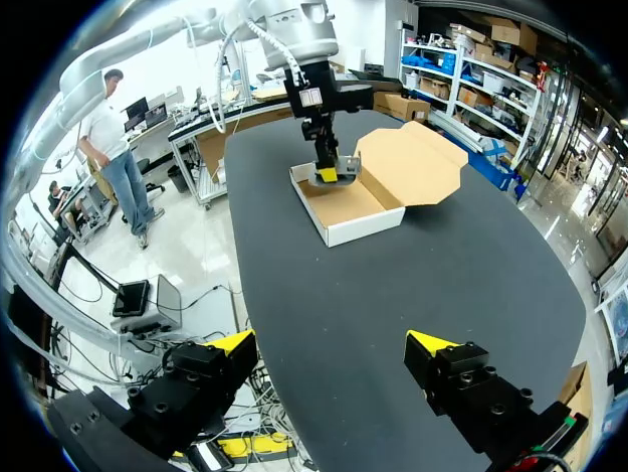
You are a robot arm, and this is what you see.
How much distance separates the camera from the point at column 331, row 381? Roughly 20.4cm.
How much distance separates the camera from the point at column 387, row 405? Roughly 17.6cm.
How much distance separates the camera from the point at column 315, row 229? Roughly 36.5cm.
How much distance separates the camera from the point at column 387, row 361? Roughly 21.3cm.
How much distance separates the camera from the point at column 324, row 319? Roughly 25.9cm.
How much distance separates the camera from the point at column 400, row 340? Roughly 22.9cm.
